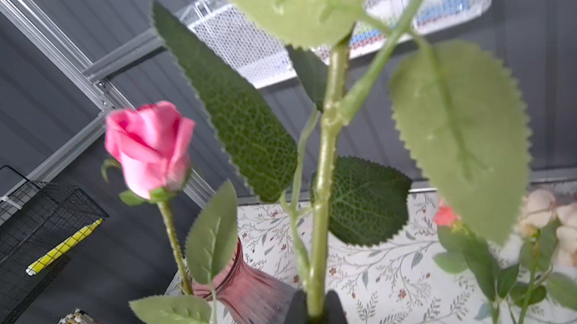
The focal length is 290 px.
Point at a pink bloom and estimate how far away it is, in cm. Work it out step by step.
Location: (149, 134)
Opposite edges: (144, 106), (160, 187)
Size in pixels = √((160 − 144)² + (187 − 106)²) = 83 px
Physical size ≈ 4.7 cm
Distance = focal length × physical size / size in pixels = 290 × 4.7 / 83 = 16.4 cm
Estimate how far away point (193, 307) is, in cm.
20.1
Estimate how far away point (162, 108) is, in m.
0.173
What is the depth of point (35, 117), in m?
0.617
